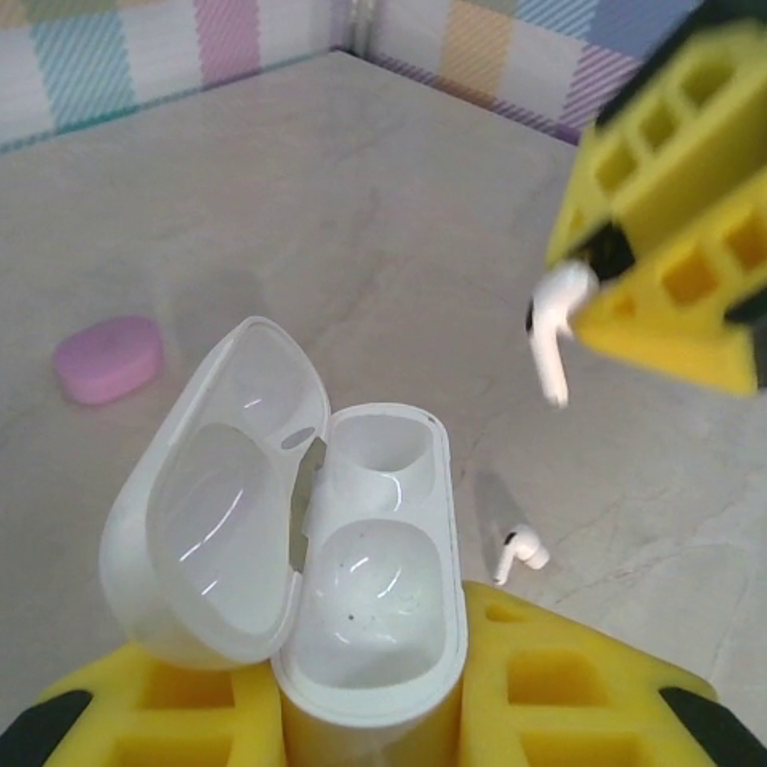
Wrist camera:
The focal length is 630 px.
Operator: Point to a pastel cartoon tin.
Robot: I don't see the pastel cartoon tin anywhere in the frame.
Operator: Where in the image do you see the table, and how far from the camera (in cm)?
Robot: (266, 208), 50.5 cm
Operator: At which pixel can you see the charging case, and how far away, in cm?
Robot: (371, 577), 7.6 cm
